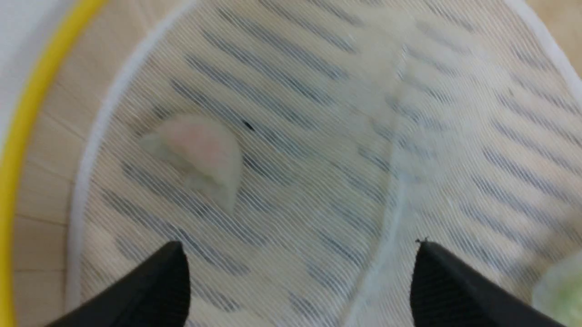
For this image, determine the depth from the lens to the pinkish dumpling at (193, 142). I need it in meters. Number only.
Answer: 0.171
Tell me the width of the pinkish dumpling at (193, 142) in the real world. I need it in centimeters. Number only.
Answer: 2.6
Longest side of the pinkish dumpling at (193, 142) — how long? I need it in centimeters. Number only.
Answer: 4.1
